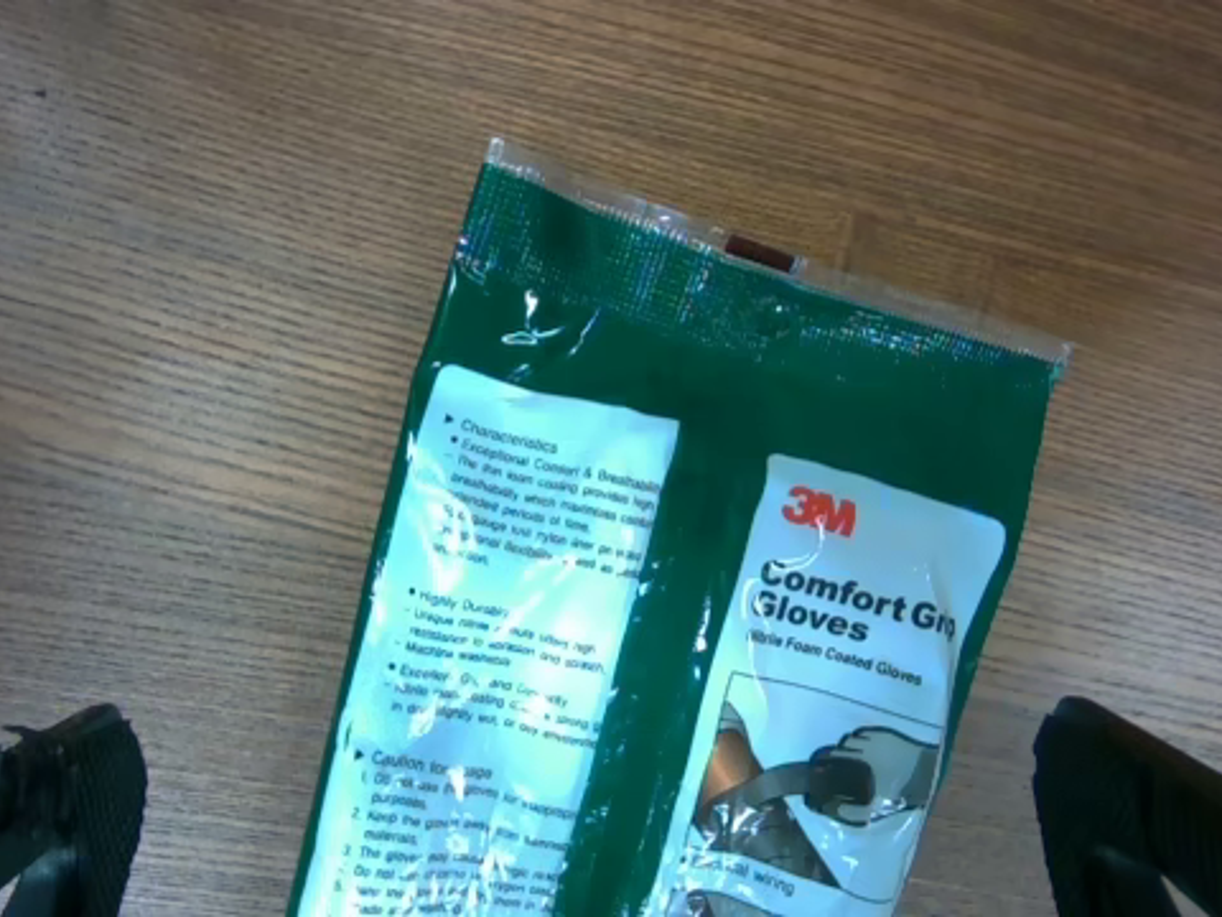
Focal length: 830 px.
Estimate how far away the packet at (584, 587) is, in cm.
18.2
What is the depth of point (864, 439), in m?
0.179
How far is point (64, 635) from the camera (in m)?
0.167
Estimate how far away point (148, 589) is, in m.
0.169
